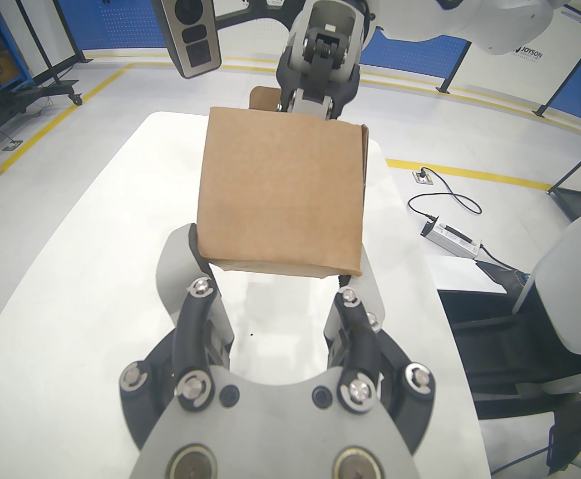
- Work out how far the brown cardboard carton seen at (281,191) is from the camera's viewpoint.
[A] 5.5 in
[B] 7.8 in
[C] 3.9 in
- [C] 3.9 in
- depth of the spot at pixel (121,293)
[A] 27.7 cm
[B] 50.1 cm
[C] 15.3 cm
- [A] 27.7 cm
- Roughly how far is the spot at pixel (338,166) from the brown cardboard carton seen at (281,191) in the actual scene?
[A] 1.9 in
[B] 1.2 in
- [B] 1.2 in
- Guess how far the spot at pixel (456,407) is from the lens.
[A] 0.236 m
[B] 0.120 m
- [A] 0.236 m
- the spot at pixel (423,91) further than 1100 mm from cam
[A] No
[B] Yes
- [B] Yes
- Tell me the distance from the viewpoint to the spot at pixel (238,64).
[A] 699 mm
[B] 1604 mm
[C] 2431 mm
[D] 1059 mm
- [C] 2431 mm
